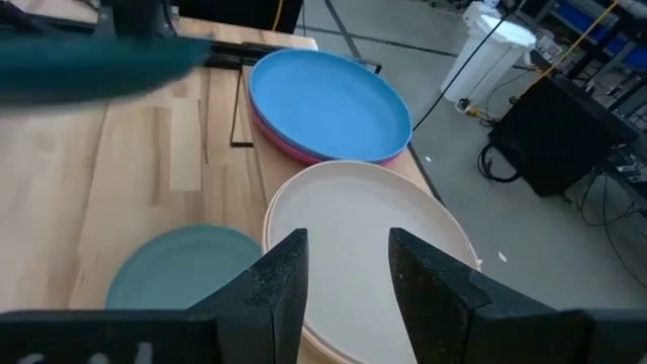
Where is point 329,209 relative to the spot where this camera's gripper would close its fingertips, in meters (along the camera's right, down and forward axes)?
(-0.004, 0.006, 0.195)

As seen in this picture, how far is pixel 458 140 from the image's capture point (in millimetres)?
2662

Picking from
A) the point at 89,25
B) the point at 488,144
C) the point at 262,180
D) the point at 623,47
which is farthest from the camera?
the point at 623,47

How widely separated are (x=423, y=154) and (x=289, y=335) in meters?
2.436

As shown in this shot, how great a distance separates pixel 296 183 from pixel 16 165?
393 mm

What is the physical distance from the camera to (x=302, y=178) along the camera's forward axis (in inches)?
11.66

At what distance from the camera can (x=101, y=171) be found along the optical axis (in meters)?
0.448

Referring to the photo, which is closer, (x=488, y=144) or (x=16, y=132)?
(x=16, y=132)

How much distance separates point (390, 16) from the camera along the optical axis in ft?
12.992

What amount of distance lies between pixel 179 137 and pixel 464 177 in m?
2.216

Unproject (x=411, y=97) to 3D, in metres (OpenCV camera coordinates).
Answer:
(0.792, -0.754, 2.850)

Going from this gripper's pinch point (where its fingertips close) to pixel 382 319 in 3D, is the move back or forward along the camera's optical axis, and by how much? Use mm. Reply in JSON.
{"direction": "forward", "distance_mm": 145}

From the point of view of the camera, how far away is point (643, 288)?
214.3 cm

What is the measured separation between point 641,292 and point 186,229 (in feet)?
9.486

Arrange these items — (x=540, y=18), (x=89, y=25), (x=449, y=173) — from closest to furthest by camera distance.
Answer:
1. (x=89, y=25)
2. (x=449, y=173)
3. (x=540, y=18)

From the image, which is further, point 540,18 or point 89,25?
point 540,18

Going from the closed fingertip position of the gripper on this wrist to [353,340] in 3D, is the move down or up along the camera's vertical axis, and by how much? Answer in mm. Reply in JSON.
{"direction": "down", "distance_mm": 92}

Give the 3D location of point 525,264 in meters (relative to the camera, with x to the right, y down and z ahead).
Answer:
(1.233, 0.488, 1.958)

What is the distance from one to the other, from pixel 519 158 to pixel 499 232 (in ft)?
2.539

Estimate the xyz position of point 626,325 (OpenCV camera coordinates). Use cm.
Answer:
(3.3, 1.5, 3.5)

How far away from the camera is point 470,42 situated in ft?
9.318

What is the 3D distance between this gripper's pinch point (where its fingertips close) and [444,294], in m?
0.044

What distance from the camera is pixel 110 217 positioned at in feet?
1.349

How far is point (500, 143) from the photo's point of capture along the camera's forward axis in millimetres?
2620

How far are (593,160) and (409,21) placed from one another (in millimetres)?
2742

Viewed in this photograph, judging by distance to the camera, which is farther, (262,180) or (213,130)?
(213,130)

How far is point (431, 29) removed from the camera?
13.507ft
